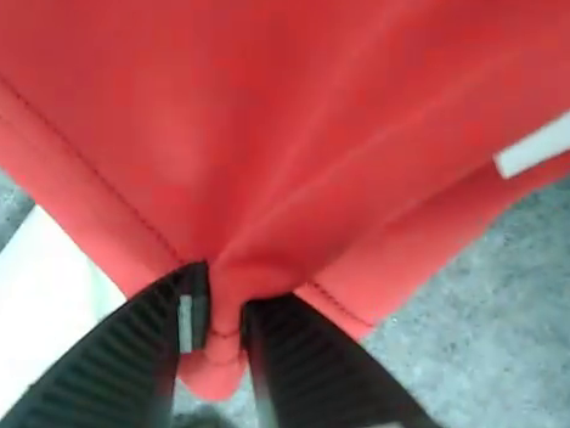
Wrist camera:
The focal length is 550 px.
how far past point [546, 175] is point [534, 247], depth-wise
Report lengths in millimeters. Just the number.
Answer: 24
the depth at point [247, 299]? Report lengths in millimeters. Just the number.
Answer: 121
Point [164, 21] from point [534, 247], distance? Report lengths in millimeters. Just the number.
Answer: 124
How far away does point [164, 21] sit from the point where this was shot? Report lengths in millimeters. Just the number.
Answer: 112
Tell me the distance from the viewpoint to point [295, 38]. Report lengths in millimeters. Just the number.
Answer: 118
